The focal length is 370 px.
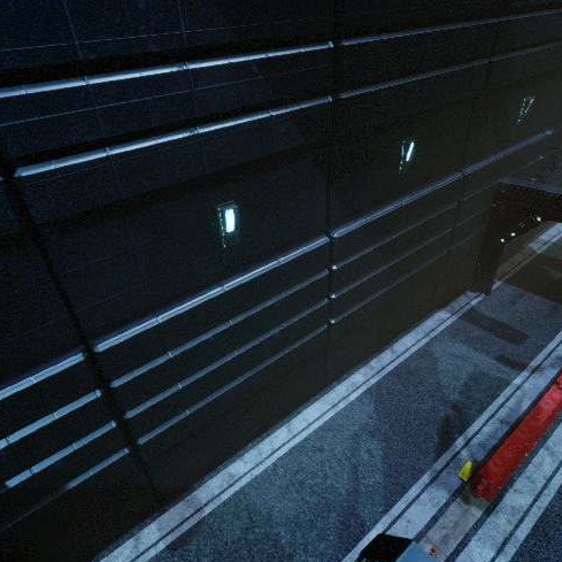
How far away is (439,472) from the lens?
33.9 feet

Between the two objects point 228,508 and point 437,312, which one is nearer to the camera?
point 228,508

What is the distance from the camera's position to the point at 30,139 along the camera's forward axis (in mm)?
4423

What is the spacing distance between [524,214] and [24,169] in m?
15.3

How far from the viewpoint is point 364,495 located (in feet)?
32.4

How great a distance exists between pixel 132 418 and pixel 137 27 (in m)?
6.93

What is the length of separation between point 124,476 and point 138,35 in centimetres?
845

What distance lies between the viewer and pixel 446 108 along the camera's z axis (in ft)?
34.2

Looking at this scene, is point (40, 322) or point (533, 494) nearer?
point (40, 322)

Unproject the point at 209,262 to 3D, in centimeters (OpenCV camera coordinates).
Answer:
(-146, -38, 735)

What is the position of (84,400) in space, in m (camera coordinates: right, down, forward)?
(-3.65, 2.21, 6.57)

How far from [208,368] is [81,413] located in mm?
2739

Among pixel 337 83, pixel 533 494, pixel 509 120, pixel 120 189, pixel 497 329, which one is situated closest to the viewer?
pixel 120 189

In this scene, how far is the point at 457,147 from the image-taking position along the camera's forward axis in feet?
38.3

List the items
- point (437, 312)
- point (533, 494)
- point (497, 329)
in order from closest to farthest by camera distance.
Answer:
point (533, 494)
point (497, 329)
point (437, 312)

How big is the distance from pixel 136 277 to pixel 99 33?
3675mm

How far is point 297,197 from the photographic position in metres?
8.17

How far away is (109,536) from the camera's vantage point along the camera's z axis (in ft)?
28.9

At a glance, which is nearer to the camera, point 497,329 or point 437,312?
point 497,329

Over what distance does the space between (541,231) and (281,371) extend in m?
18.2

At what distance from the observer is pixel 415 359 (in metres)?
13.7

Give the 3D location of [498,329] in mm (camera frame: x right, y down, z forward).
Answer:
(8212, 1819, 14803)

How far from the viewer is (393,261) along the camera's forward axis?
1172cm
